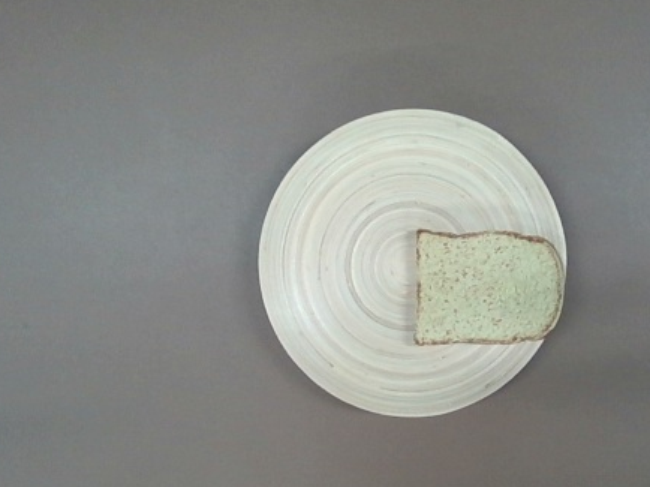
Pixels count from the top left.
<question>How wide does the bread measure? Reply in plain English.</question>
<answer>Edge to edge, the bread spans 14.0 cm.</answer>
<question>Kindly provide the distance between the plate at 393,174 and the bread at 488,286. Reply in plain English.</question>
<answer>The 3D distance between the plate at 393,174 and the bread at 488,286 comes to 14.7 cm.</answer>
